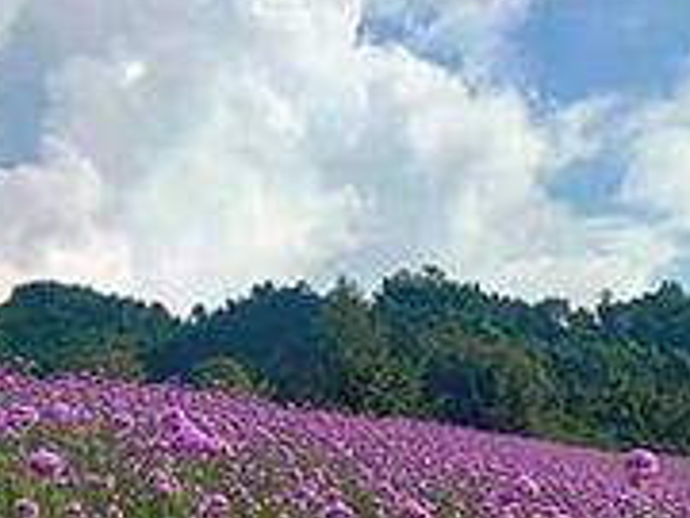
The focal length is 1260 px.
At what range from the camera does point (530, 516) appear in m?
7.09

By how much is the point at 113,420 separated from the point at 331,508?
2.99 meters

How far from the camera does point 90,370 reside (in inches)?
479

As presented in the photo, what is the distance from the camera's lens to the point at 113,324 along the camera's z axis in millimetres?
53239

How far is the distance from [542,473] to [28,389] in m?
4.41

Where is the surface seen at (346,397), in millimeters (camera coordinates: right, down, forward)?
(79, 2805, 25489)

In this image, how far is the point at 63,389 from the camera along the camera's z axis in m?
9.55

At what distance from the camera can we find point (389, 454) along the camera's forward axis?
10.1 m

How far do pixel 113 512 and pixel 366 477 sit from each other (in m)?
2.68

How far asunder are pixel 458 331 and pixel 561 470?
31.4 meters

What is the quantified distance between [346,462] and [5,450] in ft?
8.18

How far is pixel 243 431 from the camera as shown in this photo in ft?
30.3

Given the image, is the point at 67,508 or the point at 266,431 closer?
the point at 67,508

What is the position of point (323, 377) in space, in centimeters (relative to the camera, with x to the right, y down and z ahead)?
(-43, 275, 2903)

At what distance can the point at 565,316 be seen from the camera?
58433 mm

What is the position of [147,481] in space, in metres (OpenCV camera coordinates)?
(-1.02, 1.18, 6.77)

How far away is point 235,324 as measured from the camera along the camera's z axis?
60.9m

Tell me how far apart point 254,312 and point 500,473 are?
5232cm

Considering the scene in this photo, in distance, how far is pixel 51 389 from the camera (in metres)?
9.38
